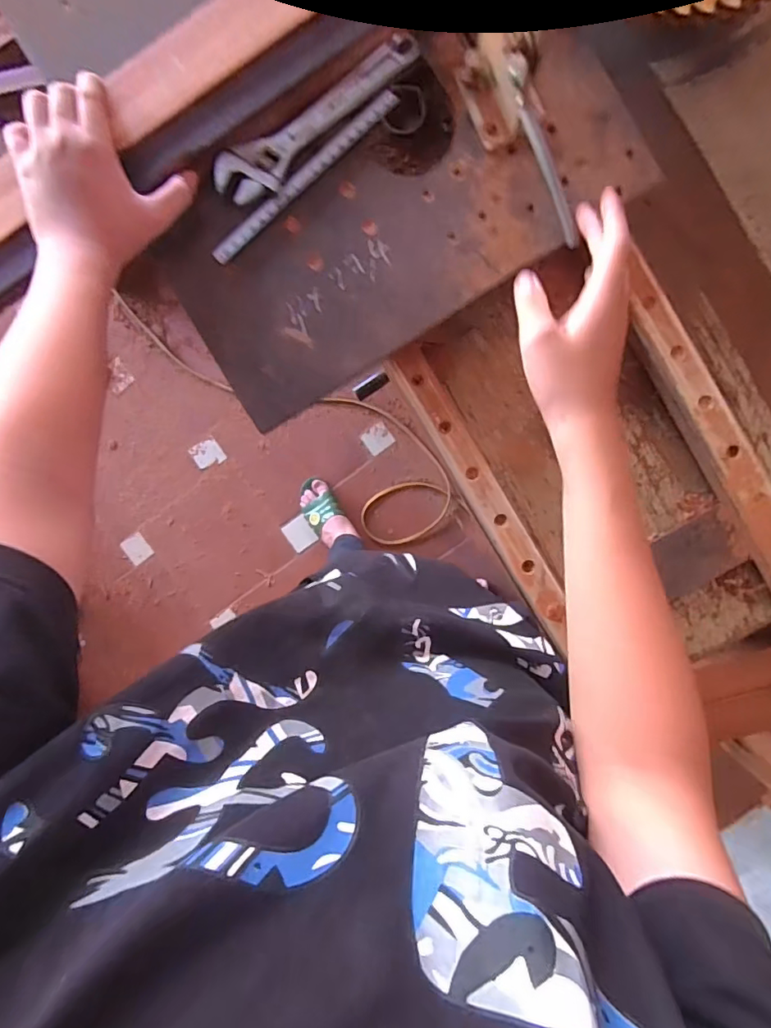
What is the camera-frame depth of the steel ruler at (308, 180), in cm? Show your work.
Edges: (216, 260), (396, 93)
Physical span parallel to the image plane ≈ 20.9 cm
Span in the image = √((396 - 216)² + (260 - 93)²) = 246 px
Focal length ≈ 520 px
Distance from the camera = focal length × physical span / span in the image = 520 × 20.9 / 246 = 44.2 cm
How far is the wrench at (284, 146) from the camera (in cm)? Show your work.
Edges: (218, 192), (420, 54)
Physical span parallel to the image plane ≈ 20.5 cm
Span in the image = √((420 - 218)² + (192 - 54)²) = 245 px
Distance from the camera = focal length × physical span / span in the image = 520 × 20.5 / 245 = 43.5 cm
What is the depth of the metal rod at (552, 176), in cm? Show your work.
Edges: (523, 102), (577, 247)
Physical span parallel to the image plane ≈ 11.8 cm
Span in the image = √((577 - 523)² + (247 - 102)²) = 155 px
Distance from the camera = focal length × physical span / span in the image = 520 × 11.8 / 155 = 39.6 cm
